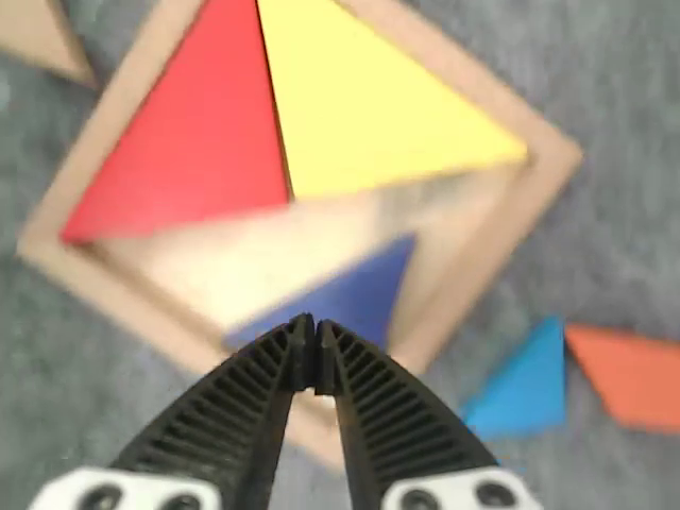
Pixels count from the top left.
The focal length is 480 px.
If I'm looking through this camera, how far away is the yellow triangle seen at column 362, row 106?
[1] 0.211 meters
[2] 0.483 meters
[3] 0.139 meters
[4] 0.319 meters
3
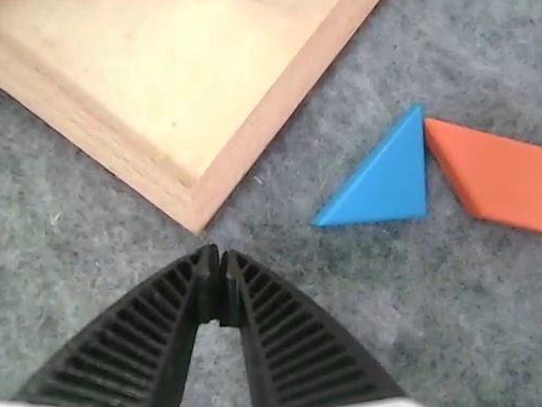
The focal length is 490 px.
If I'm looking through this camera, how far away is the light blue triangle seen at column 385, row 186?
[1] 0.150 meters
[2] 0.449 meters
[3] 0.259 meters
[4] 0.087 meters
1
